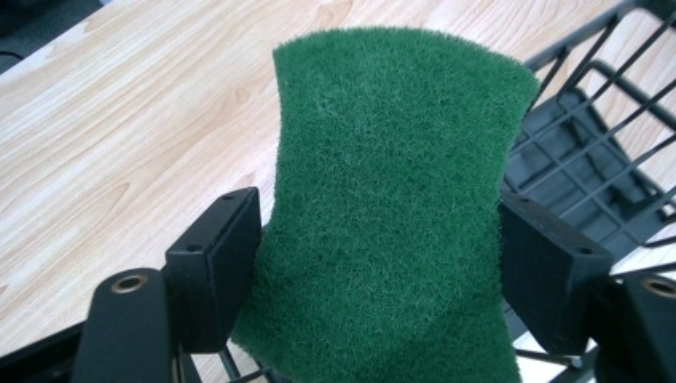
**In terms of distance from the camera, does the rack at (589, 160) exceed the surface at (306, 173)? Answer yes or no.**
yes

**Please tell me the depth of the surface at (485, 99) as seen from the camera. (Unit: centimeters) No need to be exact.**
8cm

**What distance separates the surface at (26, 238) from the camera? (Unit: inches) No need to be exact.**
9in

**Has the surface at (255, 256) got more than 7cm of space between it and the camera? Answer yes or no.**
yes

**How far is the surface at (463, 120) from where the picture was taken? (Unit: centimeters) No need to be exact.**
8cm

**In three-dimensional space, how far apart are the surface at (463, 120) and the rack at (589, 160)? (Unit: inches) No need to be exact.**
6in

